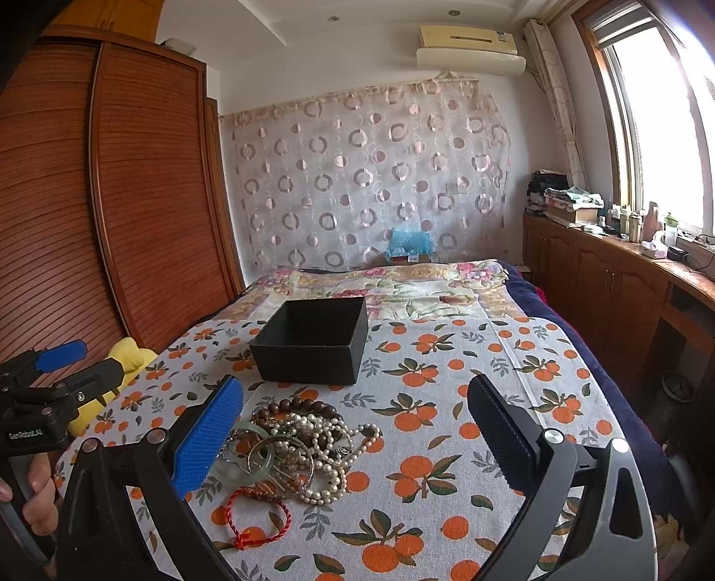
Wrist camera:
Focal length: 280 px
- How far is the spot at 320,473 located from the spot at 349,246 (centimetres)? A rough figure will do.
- roughly 207 centimetres
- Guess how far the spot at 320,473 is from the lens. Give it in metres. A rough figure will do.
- I'd estimate 0.21 metres.
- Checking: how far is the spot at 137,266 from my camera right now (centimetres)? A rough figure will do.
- It's 79 centimetres away.
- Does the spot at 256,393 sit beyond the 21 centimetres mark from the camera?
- yep
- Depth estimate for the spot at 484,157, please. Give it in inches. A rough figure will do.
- 68 inches from the camera.
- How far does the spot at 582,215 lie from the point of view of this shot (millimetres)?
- 1170 millimetres or so.
